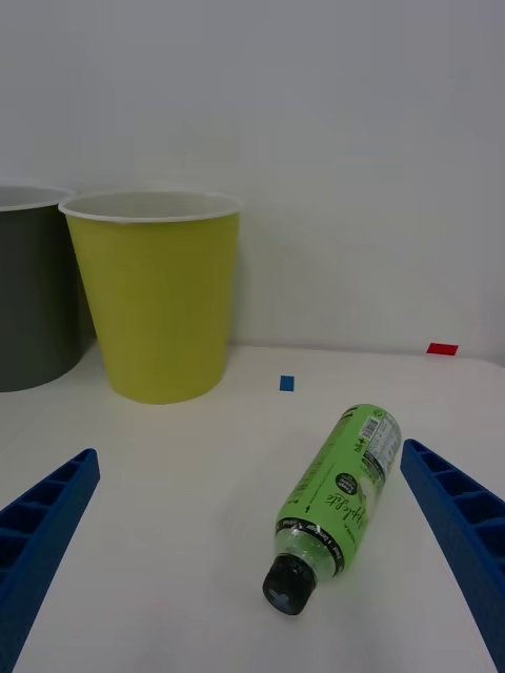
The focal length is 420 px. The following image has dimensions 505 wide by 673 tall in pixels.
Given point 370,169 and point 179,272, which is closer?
point 179,272

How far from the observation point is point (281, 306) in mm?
621

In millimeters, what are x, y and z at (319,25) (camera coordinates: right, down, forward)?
(79, -350, 455)

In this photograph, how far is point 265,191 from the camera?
1.789 ft

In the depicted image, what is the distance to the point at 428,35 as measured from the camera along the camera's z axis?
0.452 meters

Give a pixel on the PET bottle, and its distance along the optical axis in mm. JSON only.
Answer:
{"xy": [342, 495], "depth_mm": 311}

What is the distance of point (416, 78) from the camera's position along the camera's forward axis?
472mm

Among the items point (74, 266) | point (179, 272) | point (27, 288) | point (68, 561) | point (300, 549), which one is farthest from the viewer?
point (74, 266)

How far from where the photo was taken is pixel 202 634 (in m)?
0.276

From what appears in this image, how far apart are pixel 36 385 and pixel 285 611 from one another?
0.414 meters

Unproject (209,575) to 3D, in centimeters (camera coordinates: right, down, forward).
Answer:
(-2.9, 18.0, 31.3)

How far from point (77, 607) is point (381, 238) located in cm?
52.3

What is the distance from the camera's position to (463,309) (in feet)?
1.969

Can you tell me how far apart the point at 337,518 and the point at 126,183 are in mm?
484

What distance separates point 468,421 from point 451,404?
0.035m

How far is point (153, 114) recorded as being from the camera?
1.677 ft

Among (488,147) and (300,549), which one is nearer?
(300,549)

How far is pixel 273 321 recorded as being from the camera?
2.079 ft
